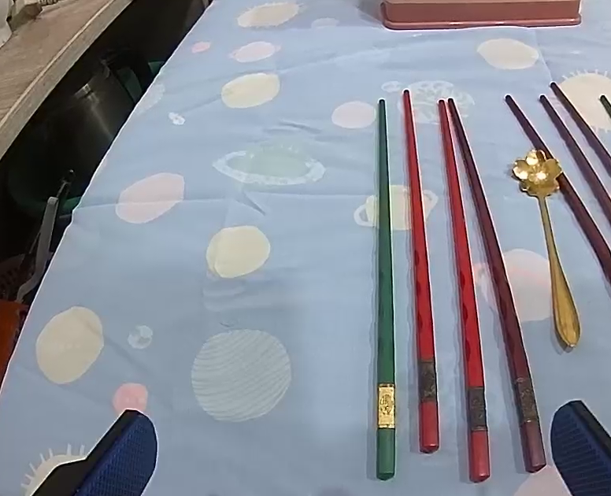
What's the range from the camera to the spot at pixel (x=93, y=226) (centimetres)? 29.3cm
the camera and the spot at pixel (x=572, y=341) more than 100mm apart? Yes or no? Yes
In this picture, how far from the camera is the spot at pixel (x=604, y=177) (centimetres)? 24.3cm
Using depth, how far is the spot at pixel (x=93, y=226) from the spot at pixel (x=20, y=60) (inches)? 7.8in
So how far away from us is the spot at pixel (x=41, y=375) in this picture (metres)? 0.232m
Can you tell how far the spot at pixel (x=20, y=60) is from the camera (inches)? 13.8in
